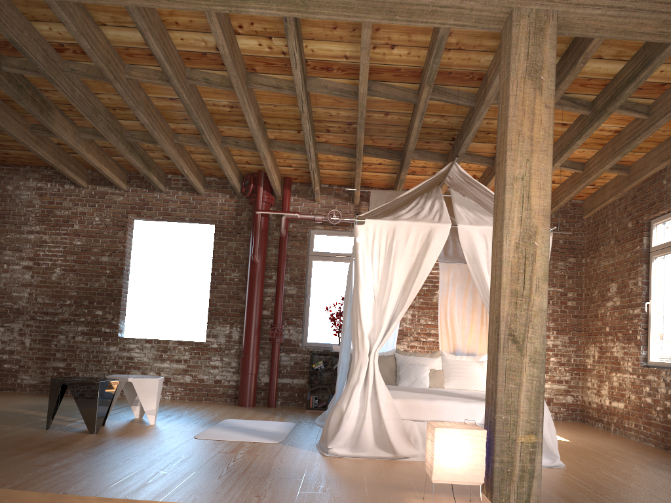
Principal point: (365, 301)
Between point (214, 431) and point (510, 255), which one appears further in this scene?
point (214, 431)

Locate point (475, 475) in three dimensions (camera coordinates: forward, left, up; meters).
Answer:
(3.41, -0.66, -1.02)

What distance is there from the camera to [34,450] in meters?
4.49

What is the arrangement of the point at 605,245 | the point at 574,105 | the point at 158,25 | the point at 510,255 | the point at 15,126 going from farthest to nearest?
the point at 605,245
the point at 15,126
the point at 574,105
the point at 158,25
the point at 510,255

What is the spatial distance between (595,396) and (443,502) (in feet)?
17.4

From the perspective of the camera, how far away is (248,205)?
8747mm

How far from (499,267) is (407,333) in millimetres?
5159

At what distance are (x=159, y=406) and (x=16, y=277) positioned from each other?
3.13 metres

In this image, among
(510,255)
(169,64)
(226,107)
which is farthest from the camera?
(226,107)

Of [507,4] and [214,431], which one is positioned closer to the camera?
[507,4]

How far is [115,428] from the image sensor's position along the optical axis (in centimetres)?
573

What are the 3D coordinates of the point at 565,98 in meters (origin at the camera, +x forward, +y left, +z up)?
(5.73, -1.98, 2.01)

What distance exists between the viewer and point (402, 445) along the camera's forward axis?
5.00 m

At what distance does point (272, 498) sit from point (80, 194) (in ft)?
22.9

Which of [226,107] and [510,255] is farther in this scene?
[226,107]

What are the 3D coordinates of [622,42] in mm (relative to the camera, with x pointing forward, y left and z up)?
(4799, -2132, 2154)

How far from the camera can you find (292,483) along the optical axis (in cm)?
390

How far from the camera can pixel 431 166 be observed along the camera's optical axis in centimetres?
783

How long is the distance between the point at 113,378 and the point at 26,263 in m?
3.75

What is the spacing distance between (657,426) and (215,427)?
16.1ft

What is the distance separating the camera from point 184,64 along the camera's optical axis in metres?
5.52

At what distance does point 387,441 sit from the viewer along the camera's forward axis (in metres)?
4.97

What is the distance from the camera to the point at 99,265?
8.62 meters
